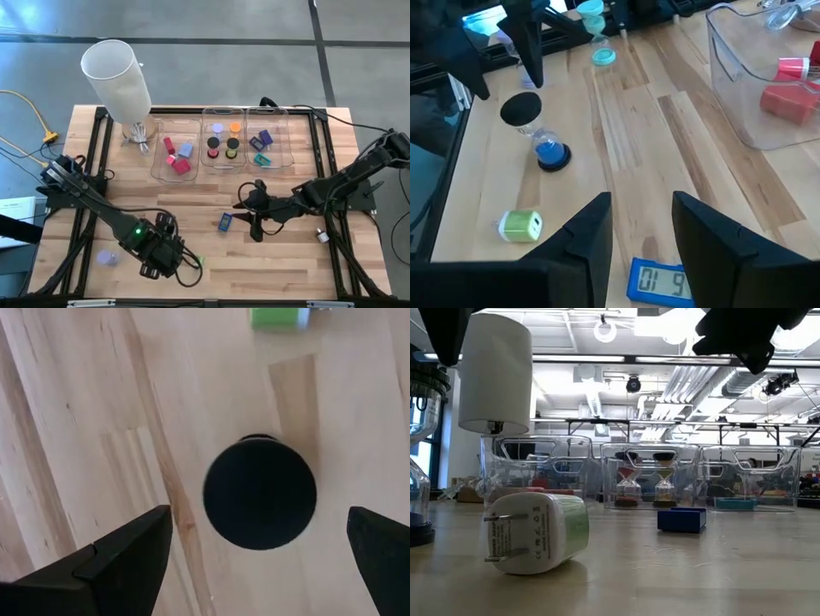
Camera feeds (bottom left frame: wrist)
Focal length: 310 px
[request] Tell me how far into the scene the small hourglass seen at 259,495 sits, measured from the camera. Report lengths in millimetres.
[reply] 123
